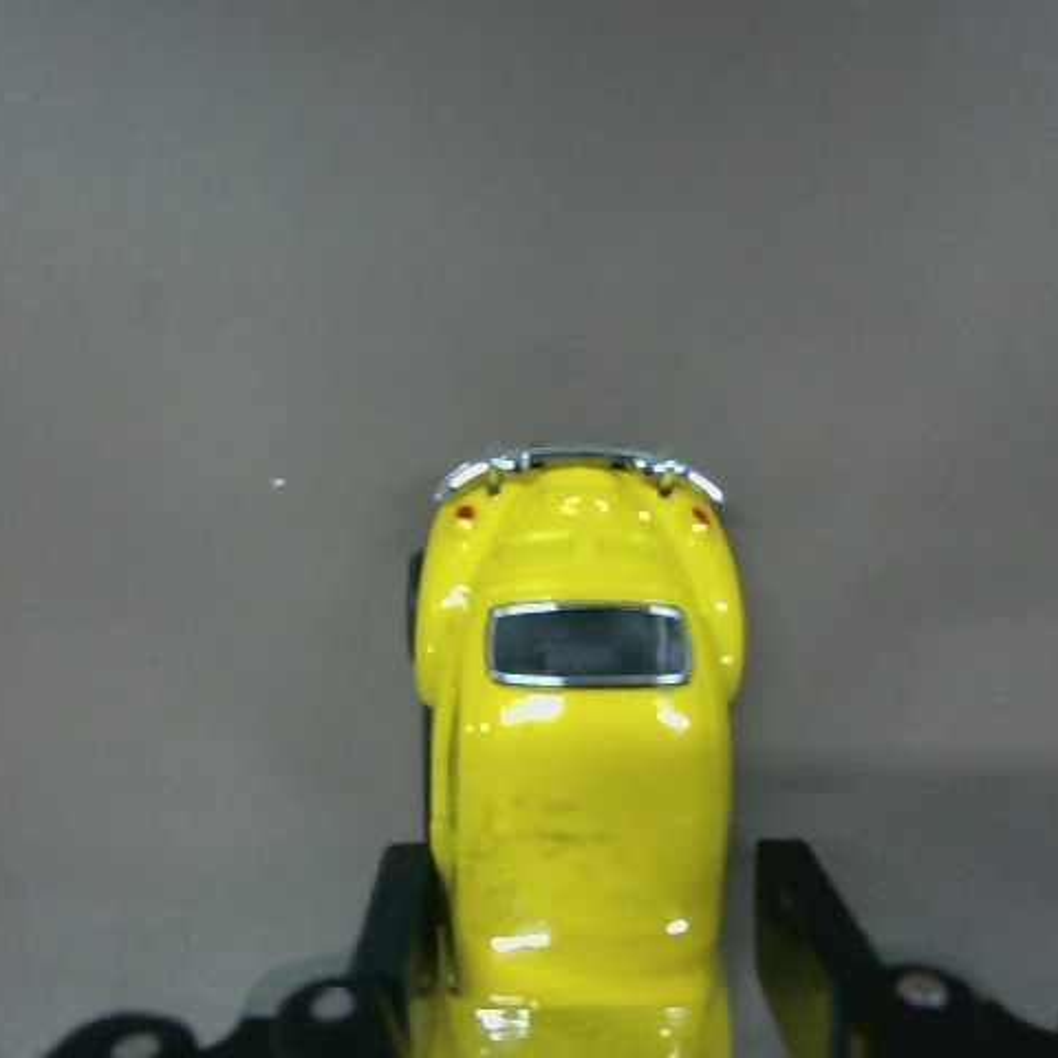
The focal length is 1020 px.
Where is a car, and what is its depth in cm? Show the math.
Pixel: (576, 616)
Edges: (428, 752), (730, 752)
Size in the image = 730 - 428 = 302 px
Actual size: about 4.1 cm
Depth = focal length * actual size / size in the image = 1020 * 4.1 / 302 = 13.8 cm
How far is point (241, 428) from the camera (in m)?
0.155
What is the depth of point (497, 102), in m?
0.148
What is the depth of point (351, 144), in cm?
14.9
